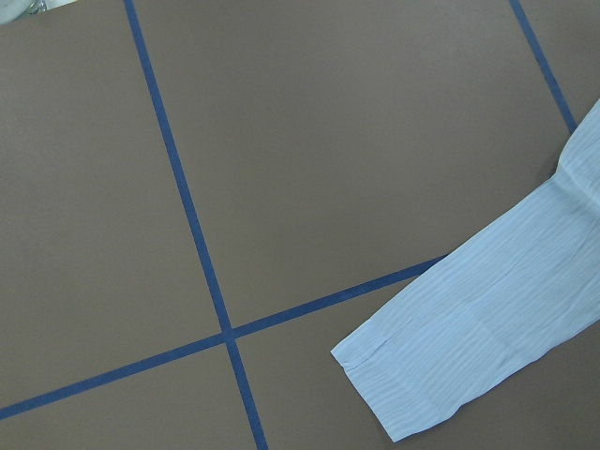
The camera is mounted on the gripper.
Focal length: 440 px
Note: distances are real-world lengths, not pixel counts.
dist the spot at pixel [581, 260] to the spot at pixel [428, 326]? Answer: Around 16.5 cm.
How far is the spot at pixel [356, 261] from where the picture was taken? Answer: Around 43.1 cm.
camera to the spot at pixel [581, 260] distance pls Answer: Around 42.6 cm.
